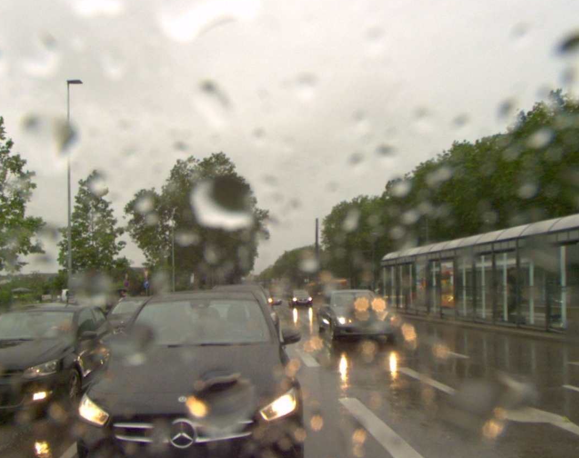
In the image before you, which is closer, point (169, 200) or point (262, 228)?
point (169, 200)

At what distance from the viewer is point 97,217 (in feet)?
100

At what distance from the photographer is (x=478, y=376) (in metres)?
9.00

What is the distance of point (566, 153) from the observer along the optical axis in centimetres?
3806

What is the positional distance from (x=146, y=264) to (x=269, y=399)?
47957 millimetres

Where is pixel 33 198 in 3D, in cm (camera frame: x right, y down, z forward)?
(-1016, -119, 1914)

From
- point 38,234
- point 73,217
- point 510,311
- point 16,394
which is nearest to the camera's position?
point 16,394

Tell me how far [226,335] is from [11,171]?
16.7 m

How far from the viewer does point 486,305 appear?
17535mm

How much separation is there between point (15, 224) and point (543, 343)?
17342 millimetres

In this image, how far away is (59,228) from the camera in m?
29.3

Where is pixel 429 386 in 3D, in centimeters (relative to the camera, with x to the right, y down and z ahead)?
(222, 257, 824)

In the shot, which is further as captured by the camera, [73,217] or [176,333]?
[73,217]

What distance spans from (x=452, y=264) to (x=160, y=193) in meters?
54.7

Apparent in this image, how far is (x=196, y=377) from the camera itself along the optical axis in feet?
12.6

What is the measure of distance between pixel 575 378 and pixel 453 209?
160ft

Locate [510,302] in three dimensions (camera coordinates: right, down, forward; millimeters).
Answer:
(7181, 2514, 17459)

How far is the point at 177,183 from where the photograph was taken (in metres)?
61.5

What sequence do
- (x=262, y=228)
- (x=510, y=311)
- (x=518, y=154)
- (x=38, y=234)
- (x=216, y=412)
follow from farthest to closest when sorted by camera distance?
1. (x=262, y=228)
2. (x=518, y=154)
3. (x=38, y=234)
4. (x=510, y=311)
5. (x=216, y=412)

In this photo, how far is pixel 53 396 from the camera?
570cm

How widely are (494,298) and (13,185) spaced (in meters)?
17.8

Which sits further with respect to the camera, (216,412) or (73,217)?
(73,217)

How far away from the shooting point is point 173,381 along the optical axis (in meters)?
3.80
